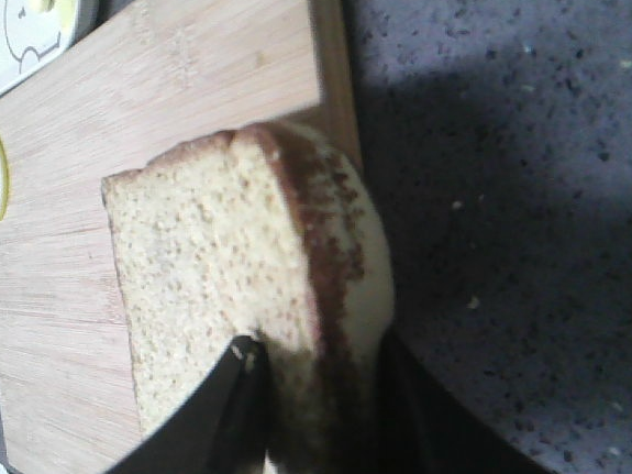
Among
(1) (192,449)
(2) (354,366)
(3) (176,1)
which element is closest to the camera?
(1) (192,449)

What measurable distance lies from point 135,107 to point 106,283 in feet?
0.28

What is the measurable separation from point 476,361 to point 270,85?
0.10 metres

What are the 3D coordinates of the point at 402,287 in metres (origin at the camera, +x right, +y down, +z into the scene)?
(0.026, 0.015, 0.164)

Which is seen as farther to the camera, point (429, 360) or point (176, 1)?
point (176, 1)

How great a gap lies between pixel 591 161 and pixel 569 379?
5.3cm

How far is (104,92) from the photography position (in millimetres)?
237

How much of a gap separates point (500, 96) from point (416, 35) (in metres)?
0.03

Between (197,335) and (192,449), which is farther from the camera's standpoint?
(197,335)

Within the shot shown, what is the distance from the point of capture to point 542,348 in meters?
0.14

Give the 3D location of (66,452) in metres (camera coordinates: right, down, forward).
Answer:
(-0.140, 0.121, 0.306)

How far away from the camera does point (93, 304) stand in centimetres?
26.5

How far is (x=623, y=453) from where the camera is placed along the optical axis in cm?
12.9

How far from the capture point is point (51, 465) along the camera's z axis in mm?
324

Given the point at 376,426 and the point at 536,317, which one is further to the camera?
the point at 536,317

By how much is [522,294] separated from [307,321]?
69 mm

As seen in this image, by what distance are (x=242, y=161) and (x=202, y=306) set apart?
4.0 cm

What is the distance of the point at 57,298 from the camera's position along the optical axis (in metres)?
0.29

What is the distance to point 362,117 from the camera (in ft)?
0.55

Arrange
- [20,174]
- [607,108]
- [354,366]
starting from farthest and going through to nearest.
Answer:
[20,174]
[607,108]
[354,366]

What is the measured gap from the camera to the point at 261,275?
0.11 metres

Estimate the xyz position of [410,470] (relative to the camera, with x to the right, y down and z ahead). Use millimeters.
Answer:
(13, 33, 79)

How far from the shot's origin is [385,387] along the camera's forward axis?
0.316 ft
